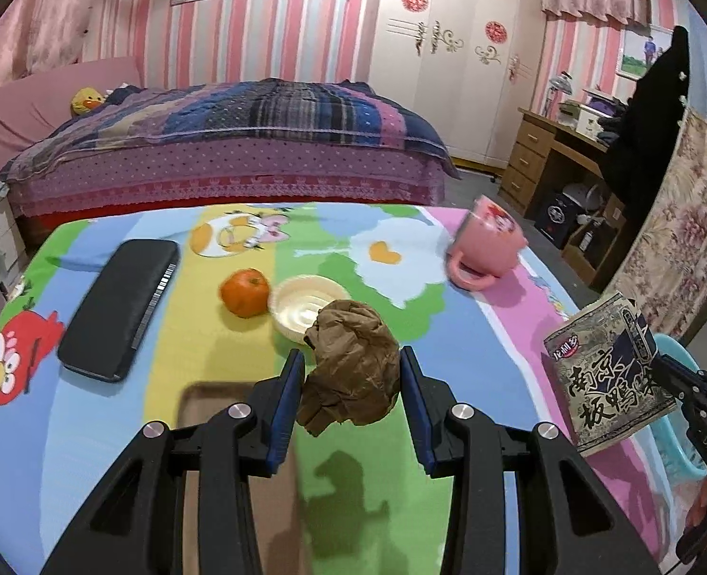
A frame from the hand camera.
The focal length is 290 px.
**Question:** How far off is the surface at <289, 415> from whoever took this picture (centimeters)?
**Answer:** 8.4 centimeters.

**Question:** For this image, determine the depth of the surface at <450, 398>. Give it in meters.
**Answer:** 0.084 meters.

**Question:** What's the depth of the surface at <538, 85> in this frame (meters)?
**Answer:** 1.854 meters.

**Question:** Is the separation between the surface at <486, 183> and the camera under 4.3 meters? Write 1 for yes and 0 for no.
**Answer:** 1

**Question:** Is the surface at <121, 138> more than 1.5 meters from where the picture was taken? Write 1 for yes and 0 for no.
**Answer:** 0

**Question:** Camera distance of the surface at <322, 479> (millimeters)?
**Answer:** 142 millimeters.

